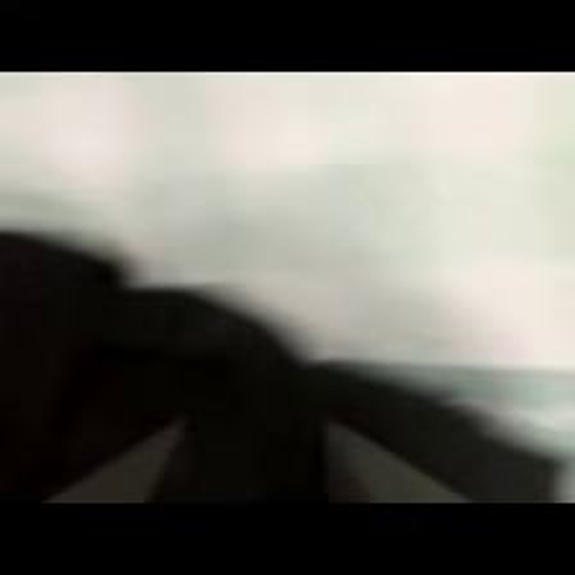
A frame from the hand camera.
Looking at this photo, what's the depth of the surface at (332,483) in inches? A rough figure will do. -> 7 inches
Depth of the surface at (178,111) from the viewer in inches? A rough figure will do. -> 10 inches
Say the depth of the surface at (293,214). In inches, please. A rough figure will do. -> 10 inches
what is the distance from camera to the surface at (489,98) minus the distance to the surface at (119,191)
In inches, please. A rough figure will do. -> -2 inches
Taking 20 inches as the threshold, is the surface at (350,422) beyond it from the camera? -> No
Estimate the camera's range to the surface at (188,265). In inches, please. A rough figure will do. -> 11 inches
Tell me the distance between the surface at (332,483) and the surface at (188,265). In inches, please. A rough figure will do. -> 6 inches
